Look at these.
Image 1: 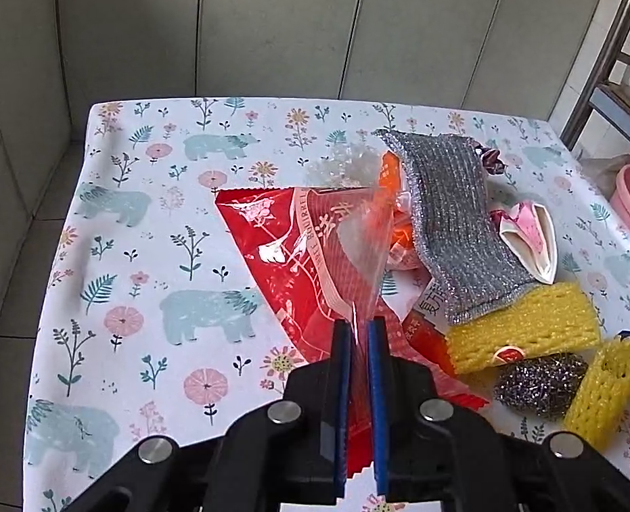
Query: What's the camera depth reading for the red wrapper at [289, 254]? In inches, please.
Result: 5.9
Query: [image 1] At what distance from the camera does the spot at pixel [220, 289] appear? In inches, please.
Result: 9.7
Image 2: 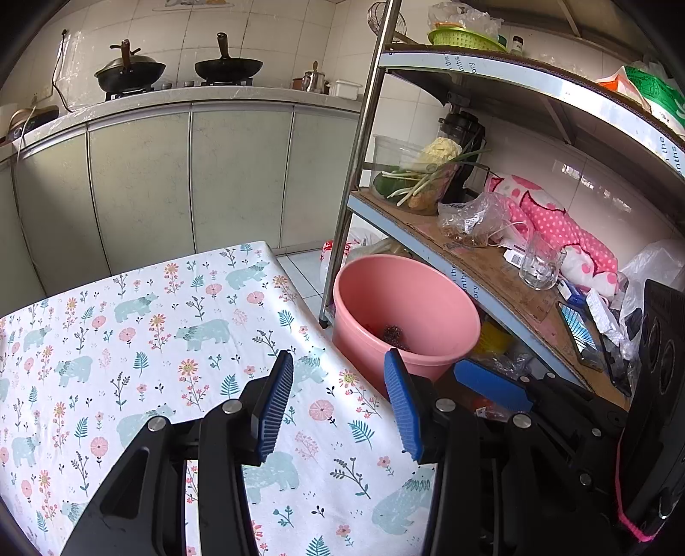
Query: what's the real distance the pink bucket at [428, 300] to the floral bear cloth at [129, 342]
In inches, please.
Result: 18.5
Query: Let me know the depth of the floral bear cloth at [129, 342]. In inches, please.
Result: 8.8
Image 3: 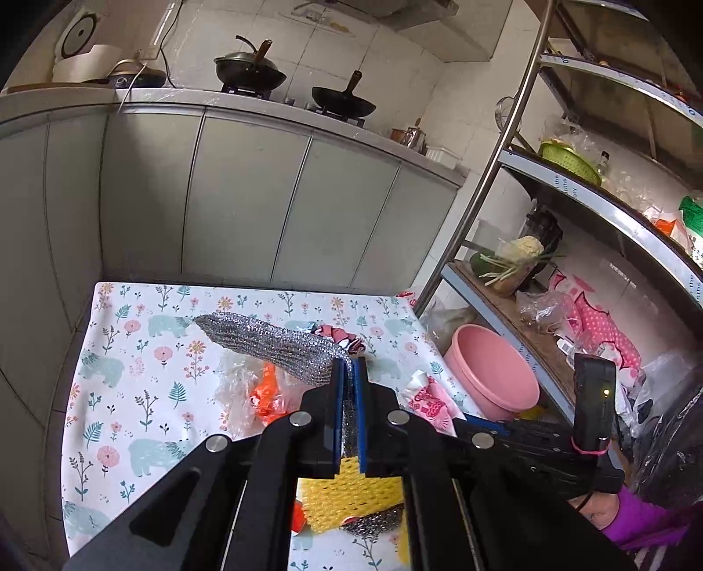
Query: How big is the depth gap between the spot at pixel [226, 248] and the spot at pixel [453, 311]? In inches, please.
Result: 6.0
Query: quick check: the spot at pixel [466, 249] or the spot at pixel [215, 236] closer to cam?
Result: spot at pixel [466, 249]
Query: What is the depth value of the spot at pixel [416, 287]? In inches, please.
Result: 58.3
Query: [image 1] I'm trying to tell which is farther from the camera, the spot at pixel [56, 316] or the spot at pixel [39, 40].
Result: spot at pixel [39, 40]
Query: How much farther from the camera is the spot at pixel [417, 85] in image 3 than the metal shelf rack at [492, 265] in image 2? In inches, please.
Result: 32.7
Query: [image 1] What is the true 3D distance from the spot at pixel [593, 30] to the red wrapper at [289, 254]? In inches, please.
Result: 55.5
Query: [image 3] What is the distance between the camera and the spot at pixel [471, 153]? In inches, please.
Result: 44.6
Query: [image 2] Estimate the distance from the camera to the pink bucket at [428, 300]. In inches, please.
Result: 18.4
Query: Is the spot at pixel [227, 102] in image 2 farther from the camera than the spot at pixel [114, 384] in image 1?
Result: Yes.
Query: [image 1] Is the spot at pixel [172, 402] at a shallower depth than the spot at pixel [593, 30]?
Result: Yes.
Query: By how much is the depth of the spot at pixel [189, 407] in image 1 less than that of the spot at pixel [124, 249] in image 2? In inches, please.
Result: 22.6
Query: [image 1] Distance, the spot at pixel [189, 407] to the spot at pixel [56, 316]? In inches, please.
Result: 3.7
